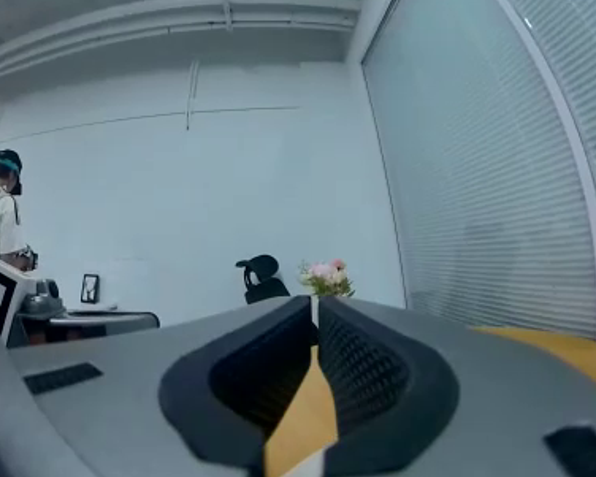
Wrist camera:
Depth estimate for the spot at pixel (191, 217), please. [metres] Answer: 1.6m.
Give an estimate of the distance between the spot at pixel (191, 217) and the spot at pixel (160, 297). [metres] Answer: 0.6m.
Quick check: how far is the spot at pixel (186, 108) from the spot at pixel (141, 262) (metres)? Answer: 1.2m.
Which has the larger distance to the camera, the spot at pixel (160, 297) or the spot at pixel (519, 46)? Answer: The spot at pixel (160, 297).
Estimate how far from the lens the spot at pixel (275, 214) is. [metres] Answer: 1.7m.
